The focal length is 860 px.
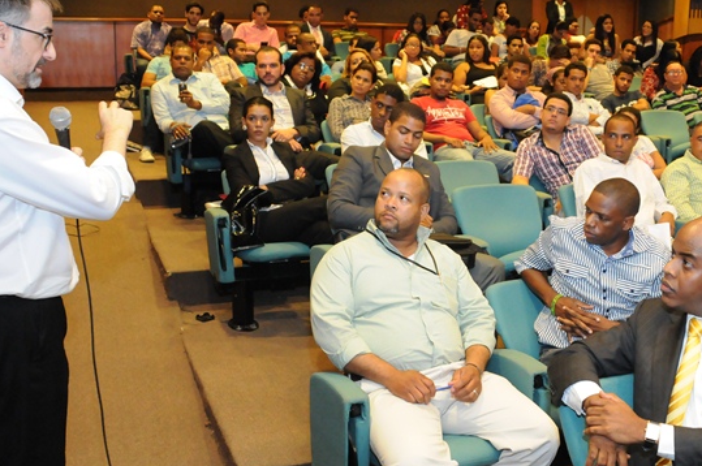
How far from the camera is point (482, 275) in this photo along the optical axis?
11.4 ft

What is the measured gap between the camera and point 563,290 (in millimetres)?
2996

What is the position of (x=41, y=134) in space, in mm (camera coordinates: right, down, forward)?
(-733, -234, 2127)

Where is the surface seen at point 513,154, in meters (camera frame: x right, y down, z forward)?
(1.12, -0.54, 5.84)

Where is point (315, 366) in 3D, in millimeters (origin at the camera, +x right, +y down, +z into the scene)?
(-150, 581, 3798)

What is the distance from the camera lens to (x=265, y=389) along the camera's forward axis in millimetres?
3520

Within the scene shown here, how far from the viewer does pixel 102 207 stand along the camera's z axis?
6.84 feet

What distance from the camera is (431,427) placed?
8.10 feet

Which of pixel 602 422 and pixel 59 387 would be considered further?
pixel 59 387

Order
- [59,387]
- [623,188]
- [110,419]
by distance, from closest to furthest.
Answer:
[59,387]
[623,188]
[110,419]

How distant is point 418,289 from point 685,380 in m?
0.96

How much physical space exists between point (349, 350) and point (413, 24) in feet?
28.0

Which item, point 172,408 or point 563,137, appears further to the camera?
point 563,137

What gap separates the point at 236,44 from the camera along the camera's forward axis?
25.9 feet

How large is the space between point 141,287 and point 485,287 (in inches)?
87.6

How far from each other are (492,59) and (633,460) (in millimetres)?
8172

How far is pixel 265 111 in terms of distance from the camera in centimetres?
474

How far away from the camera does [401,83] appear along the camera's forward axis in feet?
26.4

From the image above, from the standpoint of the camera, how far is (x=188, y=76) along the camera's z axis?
620cm

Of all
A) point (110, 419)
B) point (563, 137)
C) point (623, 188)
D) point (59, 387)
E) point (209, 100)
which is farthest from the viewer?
point (209, 100)

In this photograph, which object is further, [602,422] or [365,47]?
[365,47]

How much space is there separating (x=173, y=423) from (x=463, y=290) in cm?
138

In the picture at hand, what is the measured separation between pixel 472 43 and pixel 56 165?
21.6 feet
